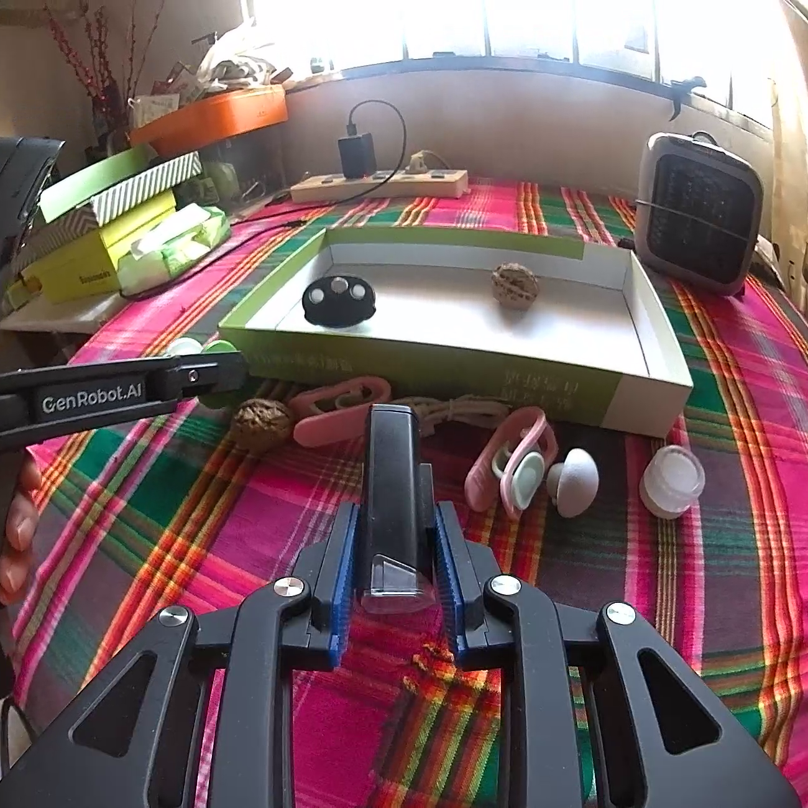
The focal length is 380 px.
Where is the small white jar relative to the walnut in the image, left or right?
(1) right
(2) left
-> (1)
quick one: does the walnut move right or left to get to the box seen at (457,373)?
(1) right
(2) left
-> (1)
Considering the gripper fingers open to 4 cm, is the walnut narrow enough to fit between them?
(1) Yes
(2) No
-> (1)
